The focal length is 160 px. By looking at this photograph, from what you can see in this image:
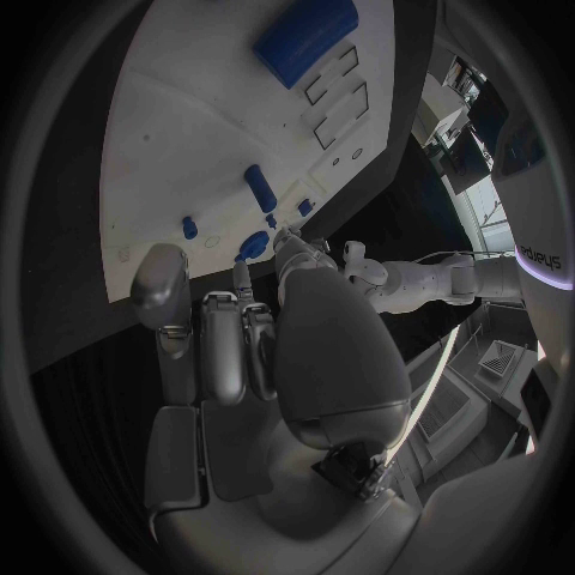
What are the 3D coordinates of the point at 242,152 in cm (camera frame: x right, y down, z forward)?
(-3.5, -9.2, 11.7)

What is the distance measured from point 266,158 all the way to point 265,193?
34 millimetres

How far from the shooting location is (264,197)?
0.13 metres

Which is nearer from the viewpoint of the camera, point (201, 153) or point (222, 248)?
point (201, 153)

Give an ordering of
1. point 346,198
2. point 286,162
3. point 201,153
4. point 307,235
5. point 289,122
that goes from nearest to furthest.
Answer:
point 201,153, point 289,122, point 286,162, point 346,198, point 307,235

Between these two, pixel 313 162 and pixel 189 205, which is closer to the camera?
pixel 189 205

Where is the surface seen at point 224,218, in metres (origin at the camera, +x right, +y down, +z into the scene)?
(-0.071, -0.066, 0.178)

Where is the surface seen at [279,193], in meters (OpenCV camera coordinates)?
(-0.006, -0.112, 0.224)

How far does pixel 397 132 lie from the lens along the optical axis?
0.731 ft

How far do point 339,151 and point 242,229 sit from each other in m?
0.18

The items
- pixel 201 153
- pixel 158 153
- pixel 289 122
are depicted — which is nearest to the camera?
pixel 158 153

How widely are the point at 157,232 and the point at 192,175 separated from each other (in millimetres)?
59

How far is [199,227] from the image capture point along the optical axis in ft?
0.52

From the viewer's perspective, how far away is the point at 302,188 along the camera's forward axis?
0.783 feet

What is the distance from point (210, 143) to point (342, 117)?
0.442 ft

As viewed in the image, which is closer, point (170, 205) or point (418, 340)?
point (170, 205)

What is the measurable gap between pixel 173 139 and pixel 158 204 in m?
0.05

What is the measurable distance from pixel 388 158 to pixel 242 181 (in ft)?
1.36

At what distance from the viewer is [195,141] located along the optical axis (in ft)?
0.28

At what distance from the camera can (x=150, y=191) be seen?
0.09 m

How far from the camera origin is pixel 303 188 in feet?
0.79

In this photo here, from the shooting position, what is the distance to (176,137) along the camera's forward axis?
0.07m

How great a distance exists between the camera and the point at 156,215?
0.348 feet
